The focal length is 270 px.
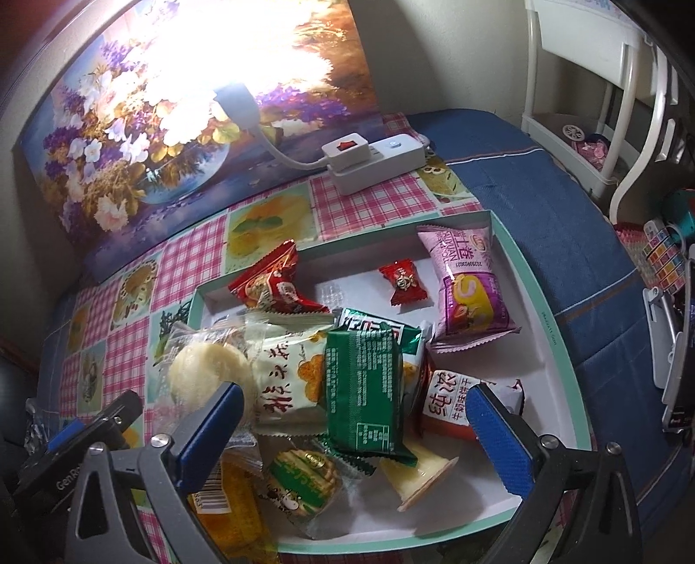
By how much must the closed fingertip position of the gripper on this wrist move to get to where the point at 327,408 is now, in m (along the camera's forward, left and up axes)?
(0.015, 0.015, -0.022)

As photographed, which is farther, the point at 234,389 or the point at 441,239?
the point at 441,239

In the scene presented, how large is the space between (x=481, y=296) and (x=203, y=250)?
32.1 cm

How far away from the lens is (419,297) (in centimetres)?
20.6

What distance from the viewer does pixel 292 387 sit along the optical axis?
16.5 centimetres

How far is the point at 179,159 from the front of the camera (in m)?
0.27

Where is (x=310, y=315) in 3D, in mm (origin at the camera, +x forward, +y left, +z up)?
(188, 29, -7)

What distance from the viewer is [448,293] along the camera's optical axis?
6.82 inches

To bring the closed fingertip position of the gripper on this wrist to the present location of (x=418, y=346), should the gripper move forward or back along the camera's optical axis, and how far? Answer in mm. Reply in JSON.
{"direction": "forward", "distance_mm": 35}

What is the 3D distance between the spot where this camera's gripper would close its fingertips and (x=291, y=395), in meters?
0.06

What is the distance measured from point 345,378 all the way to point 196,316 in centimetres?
17.4

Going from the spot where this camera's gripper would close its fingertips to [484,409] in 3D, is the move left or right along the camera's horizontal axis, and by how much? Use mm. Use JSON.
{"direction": "right", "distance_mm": 50}

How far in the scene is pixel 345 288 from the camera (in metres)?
0.23

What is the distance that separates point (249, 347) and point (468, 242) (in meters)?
0.18

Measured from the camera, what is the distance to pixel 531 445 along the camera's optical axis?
0.198ft

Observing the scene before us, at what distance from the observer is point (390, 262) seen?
0.23 meters

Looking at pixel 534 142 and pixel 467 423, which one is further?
pixel 534 142

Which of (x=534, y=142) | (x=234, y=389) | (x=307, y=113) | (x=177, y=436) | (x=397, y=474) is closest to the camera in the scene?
(x=177, y=436)

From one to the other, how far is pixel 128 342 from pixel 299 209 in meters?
0.30

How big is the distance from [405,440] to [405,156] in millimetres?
288

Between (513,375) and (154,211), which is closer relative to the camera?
(513,375)

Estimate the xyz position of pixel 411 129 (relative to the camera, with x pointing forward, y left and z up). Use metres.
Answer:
(0.335, -0.090, 0.268)

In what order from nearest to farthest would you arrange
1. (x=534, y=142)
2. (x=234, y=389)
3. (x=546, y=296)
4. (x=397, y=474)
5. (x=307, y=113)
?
1. (x=234, y=389)
2. (x=397, y=474)
3. (x=546, y=296)
4. (x=307, y=113)
5. (x=534, y=142)

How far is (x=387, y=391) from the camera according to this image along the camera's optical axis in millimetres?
131

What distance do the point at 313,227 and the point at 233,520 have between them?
0.891 ft

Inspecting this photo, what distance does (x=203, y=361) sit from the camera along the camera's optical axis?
0.13 m

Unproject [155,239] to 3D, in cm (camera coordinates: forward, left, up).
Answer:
(34.0, 32.0, 10.9)
